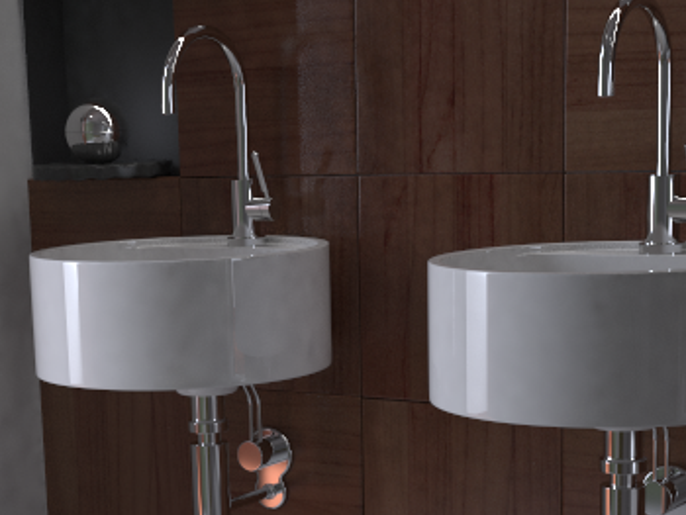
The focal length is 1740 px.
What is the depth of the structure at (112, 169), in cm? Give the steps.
Edges: (32, 172), (177, 167)
Physical span ≈ 22.9 cm
Span in the image = √((177 - 32)² + (172 - 167)²) = 145 px
Depth = focal length × physical span / span in the image = 1740 × 22.9 / 145 = 274.8 cm
